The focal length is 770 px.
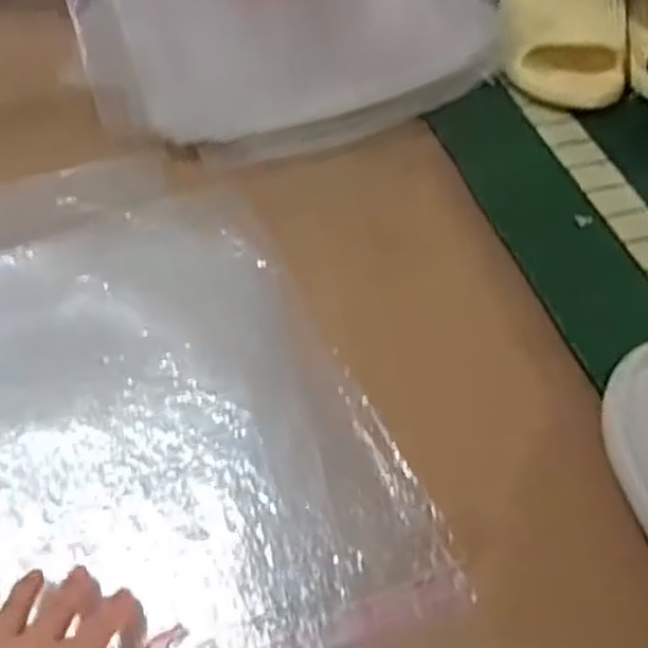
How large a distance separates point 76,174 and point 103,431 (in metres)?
0.300

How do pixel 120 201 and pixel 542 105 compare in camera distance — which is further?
pixel 542 105

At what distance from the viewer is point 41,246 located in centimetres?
61.0

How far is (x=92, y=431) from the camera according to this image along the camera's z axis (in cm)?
49.2

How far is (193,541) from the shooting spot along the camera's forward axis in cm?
44.3

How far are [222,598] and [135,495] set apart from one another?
9.0 centimetres

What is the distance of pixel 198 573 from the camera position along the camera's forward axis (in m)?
0.430

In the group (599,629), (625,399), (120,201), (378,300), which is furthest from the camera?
(120,201)

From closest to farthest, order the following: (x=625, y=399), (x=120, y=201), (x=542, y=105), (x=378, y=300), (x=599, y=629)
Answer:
1. (x=599, y=629)
2. (x=625, y=399)
3. (x=378, y=300)
4. (x=120, y=201)
5. (x=542, y=105)

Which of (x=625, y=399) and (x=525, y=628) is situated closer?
(x=525, y=628)

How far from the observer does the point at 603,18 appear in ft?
2.465

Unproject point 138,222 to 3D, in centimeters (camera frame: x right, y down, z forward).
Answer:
(-15.5, -8.3, 63.2)

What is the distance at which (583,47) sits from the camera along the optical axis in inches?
29.20

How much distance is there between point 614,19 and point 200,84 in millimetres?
385

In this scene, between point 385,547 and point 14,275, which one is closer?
point 385,547

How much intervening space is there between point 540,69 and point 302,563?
51.9cm

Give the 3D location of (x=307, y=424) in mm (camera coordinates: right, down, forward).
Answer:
(-11, 66, 500)

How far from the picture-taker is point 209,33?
0.807 m

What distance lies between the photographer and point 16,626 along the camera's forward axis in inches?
14.08

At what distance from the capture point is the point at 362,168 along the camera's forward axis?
0.641m

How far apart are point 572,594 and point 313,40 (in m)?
0.568

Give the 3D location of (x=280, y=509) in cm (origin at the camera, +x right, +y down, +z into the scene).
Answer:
(-2.7, 11.4, 45.9)

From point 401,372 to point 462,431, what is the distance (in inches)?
2.42
